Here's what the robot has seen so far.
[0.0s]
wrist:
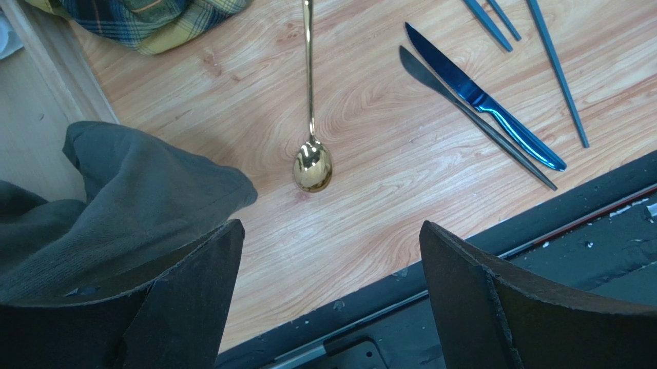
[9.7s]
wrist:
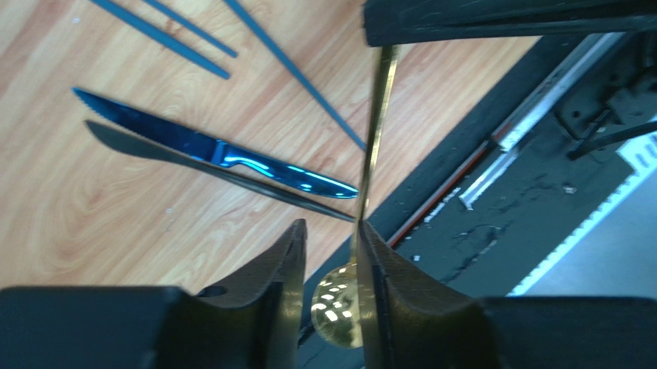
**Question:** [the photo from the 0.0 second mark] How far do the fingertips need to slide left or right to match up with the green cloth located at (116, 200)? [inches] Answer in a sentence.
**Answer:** The horizontal offset in the image from the tool tip to the green cloth located at (116, 200) is 4.0 inches left.

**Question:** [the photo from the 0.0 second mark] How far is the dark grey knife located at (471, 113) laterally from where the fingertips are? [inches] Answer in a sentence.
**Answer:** Centering the tool tip on the dark grey knife located at (471, 113) calls for a sideways translation of 5.5 inches right.

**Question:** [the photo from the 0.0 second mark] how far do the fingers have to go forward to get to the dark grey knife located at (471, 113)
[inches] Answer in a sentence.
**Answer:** Projected onto the approach axis, the distance from the fingertips to the dark grey knife located at (471, 113) comes to 7.6 inches.

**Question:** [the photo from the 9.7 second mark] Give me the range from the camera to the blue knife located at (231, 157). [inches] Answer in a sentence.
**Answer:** The depth of the blue knife located at (231, 157) is 10.0 inches.

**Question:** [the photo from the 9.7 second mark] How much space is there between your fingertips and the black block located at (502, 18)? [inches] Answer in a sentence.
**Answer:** The Euclidean distance from the gripper fingertips to the black block located at (502, 18) is 3.9 inches.

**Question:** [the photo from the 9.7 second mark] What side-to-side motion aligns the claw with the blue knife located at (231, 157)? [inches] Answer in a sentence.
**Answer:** Lining my fingers up with the blue knife located at (231, 157) takes a sideways move of 3.0 inches left.

